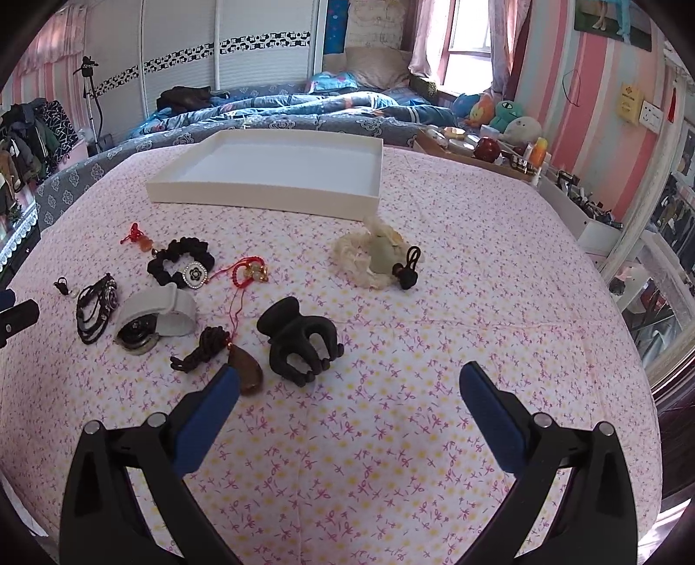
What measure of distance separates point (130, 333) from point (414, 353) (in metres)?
0.23

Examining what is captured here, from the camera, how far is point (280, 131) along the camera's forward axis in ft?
1.43

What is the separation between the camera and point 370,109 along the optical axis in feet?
4.04

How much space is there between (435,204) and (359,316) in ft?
0.76

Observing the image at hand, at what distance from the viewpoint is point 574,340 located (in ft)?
0.68

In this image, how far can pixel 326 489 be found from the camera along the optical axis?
0.12 meters

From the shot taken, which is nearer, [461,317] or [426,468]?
[426,468]

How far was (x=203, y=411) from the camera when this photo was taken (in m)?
0.07

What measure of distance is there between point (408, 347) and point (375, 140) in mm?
393

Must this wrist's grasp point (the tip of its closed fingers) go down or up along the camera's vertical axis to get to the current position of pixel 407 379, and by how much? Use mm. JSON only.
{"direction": "down", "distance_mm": 30}

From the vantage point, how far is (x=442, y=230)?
304mm

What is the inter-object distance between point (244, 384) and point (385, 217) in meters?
0.24

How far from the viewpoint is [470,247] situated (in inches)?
11.40

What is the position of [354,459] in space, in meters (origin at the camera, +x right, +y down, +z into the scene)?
(0.004, 0.103, 0.134)

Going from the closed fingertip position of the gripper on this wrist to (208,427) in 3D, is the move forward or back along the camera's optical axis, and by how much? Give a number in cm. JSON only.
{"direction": "back", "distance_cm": 5.7}

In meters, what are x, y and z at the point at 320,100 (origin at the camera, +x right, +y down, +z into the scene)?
(-0.150, -0.995, 1.189)

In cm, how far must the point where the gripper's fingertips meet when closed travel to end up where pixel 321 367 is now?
3.1

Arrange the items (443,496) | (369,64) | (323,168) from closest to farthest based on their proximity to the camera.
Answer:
1. (443,496)
2. (323,168)
3. (369,64)

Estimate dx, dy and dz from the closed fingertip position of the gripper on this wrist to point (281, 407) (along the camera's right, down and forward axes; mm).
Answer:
(-44, 42, 26)

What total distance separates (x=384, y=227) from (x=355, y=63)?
260.5 cm

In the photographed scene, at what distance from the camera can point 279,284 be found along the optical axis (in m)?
0.23

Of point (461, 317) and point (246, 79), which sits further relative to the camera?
point (246, 79)

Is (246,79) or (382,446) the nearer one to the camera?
(382,446)

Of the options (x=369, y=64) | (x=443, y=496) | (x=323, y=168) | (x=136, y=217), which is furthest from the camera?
(x=369, y=64)

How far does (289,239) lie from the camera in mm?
268

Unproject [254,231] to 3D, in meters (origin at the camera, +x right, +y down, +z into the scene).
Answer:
(-0.101, -0.057, 0.271)

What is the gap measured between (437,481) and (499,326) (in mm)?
148
